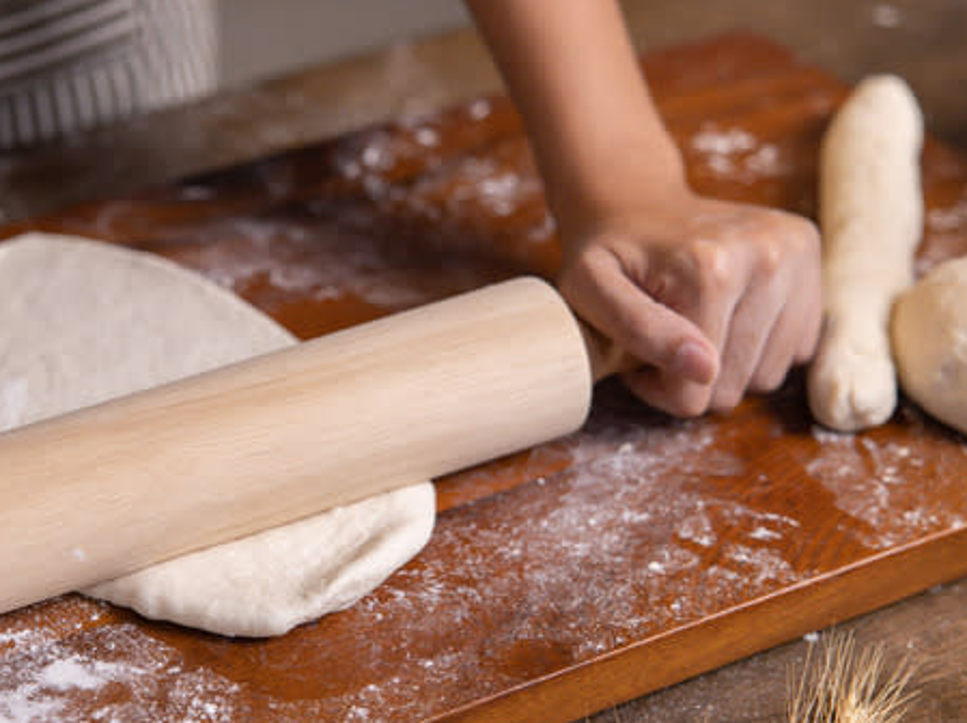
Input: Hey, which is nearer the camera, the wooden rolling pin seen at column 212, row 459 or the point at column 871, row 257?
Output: It looks like the wooden rolling pin seen at column 212, row 459 is nearer.
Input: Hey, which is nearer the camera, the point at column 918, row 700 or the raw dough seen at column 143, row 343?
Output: It looks like the point at column 918, row 700 is nearer.
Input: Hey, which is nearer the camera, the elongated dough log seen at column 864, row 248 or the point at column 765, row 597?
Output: It looks like the point at column 765, row 597 is nearer.
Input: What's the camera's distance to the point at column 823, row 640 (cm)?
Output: The camera is 70.3 cm from the point at column 823, row 640.
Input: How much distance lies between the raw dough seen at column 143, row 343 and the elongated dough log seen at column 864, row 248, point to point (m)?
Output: Somewhere around 0.258 m.
